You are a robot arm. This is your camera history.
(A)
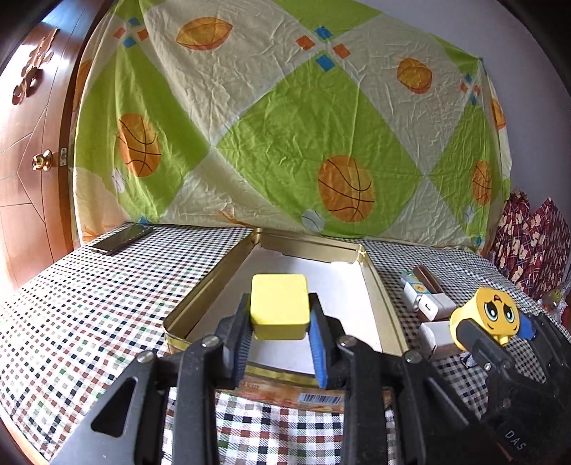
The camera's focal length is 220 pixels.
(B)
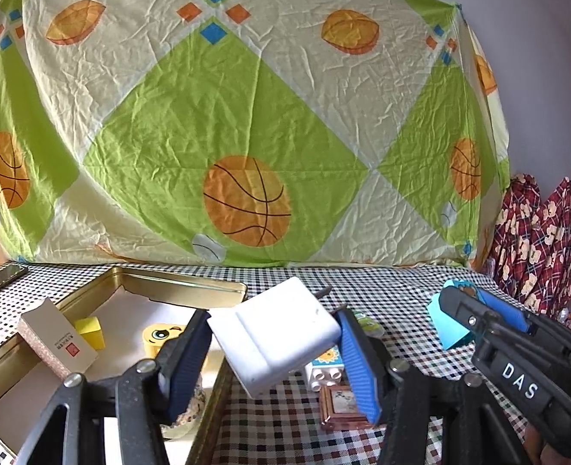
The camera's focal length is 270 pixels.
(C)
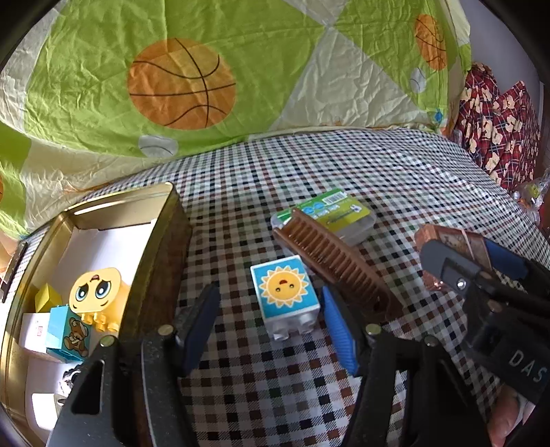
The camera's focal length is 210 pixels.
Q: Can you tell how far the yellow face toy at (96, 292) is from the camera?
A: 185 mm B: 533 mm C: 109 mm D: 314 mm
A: C
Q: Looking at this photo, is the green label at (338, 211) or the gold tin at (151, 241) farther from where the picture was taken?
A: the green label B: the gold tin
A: A
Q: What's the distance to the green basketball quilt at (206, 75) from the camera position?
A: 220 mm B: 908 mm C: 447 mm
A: A
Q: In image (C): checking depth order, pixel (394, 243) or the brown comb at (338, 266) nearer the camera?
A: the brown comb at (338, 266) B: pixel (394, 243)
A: A
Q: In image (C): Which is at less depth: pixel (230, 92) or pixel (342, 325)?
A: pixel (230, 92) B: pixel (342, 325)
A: B
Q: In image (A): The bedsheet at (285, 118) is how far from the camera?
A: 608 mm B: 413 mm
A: B
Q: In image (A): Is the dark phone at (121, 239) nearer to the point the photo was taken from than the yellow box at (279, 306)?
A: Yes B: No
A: B
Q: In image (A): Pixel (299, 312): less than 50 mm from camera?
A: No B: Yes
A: A
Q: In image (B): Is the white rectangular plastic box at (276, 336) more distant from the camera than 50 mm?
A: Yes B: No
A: A
